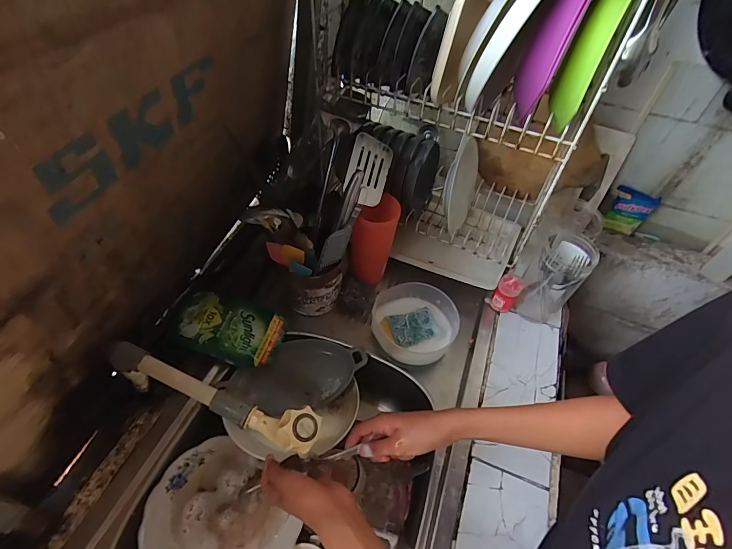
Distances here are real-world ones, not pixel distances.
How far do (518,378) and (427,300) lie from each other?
0.208m

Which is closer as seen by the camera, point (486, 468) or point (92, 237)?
point (92, 237)

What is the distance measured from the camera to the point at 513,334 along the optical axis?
73.1 centimetres

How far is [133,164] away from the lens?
0.475 meters

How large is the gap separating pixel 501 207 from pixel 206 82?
64.2 centimetres

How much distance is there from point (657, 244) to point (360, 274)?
29.51 inches

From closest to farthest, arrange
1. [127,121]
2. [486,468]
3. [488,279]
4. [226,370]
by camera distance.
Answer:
[127,121], [486,468], [226,370], [488,279]

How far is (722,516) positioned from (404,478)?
466 mm

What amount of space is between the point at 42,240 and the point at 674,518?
0.564 m

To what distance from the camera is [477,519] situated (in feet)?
1.773

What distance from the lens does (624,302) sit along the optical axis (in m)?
1.009

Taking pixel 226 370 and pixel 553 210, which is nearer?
pixel 226 370

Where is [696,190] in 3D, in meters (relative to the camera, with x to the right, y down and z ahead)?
(0.737, -0.186, 0.867)

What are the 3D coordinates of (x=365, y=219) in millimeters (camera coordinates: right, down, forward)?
(-1, -92, 651)

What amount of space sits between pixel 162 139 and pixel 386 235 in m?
0.368

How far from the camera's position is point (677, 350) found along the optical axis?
0.337 metres

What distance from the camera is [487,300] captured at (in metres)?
0.774

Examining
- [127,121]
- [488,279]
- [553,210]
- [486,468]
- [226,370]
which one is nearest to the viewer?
[127,121]

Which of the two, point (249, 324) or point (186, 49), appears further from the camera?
point (249, 324)

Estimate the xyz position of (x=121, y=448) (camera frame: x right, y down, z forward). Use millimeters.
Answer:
(-357, 254, 563)

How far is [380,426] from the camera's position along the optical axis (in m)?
0.516

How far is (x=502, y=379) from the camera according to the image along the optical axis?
67.6 centimetres

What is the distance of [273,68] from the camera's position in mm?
781
